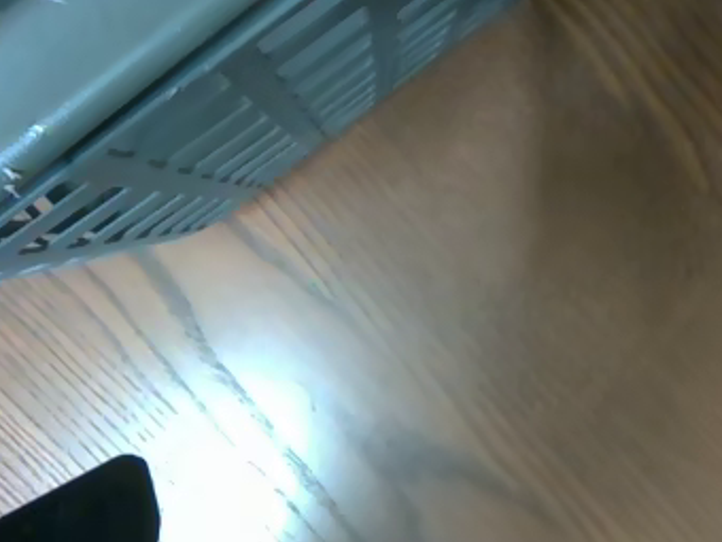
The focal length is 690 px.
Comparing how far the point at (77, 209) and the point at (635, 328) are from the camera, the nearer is the point at (77, 209).
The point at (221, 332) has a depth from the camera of 0.364 meters.
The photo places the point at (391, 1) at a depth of 0.179 meters.
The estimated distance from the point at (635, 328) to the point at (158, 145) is 0.264 meters.
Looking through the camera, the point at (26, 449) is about 0.373 meters away.
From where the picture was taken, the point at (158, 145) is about 0.172 meters away.
